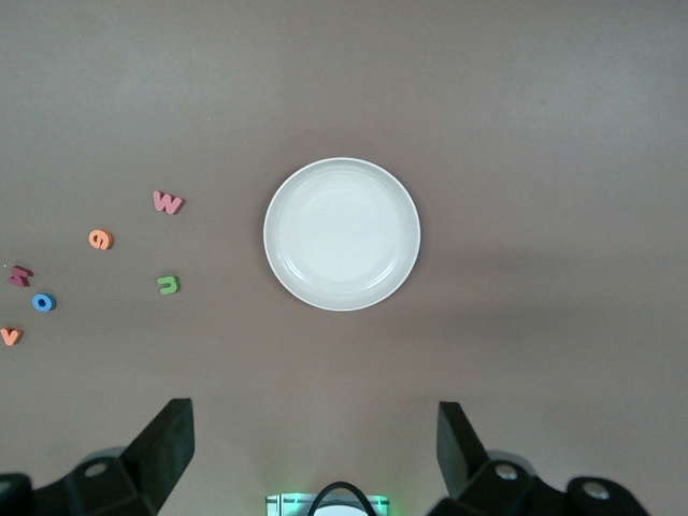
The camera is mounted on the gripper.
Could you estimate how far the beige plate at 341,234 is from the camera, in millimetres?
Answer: 546mm.
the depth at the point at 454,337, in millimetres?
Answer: 589mm.
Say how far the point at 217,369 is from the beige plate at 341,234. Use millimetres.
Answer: 267mm.
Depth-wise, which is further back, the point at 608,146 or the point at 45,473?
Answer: The point at 45,473.
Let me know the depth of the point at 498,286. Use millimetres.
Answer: 570mm.
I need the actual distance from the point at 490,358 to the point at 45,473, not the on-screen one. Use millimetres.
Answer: 701mm.
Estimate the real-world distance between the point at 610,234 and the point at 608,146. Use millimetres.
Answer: 116mm.
